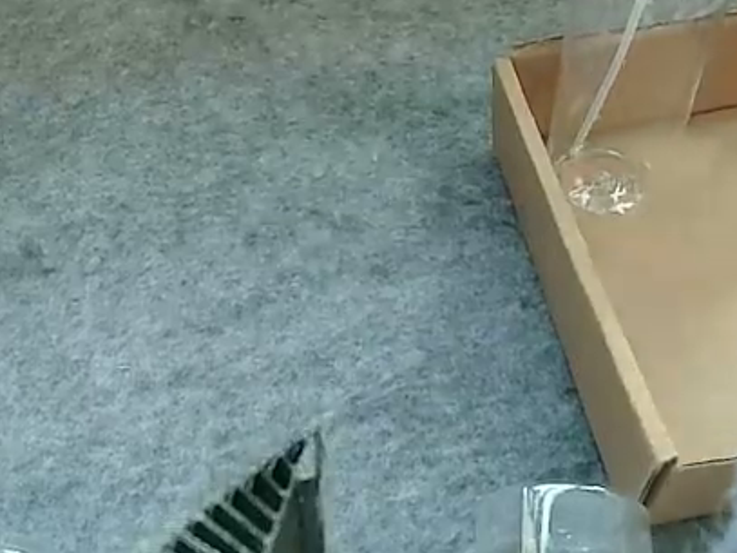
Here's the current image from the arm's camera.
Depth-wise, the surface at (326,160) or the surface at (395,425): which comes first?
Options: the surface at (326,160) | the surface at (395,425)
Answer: the surface at (395,425)
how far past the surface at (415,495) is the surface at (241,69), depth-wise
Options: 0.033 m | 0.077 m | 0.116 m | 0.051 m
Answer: 0.116 m
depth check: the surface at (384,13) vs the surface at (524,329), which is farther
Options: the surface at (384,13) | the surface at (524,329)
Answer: the surface at (384,13)
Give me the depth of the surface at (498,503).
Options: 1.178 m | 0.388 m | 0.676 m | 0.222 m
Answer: 0.222 m
